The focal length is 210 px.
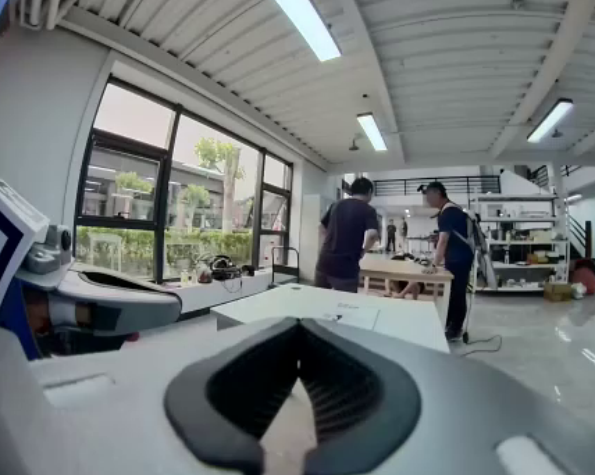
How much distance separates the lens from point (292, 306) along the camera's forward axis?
898 mm

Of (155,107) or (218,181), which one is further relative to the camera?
(218,181)

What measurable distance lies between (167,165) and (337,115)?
249.5cm

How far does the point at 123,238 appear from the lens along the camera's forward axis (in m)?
1.875

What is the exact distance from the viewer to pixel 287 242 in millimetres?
4361

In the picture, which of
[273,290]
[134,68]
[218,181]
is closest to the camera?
[273,290]

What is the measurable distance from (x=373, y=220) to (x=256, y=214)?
236.0cm

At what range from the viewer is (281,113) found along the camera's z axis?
2.884 meters

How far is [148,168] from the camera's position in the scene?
201.4 cm

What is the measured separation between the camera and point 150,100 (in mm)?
1860

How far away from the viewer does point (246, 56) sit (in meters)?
1.700

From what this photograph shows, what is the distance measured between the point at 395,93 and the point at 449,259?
2103 mm

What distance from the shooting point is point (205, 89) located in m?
2.003

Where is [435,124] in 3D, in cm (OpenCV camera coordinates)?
(223.6, -178.1, 269.8)

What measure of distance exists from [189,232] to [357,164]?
4.008 meters

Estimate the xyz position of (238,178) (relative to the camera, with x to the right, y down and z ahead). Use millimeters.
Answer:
(-965, -949, 3243)

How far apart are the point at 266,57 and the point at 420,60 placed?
1.627m

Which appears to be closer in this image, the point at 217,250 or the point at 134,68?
the point at 134,68

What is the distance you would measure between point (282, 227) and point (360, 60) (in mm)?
3216

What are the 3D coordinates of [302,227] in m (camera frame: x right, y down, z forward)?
(0.097, -0.206, 4.184)

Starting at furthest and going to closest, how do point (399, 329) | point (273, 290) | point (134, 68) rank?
point (134, 68) → point (273, 290) → point (399, 329)

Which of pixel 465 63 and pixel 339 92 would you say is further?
pixel 339 92

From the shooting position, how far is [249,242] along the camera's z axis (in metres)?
3.542
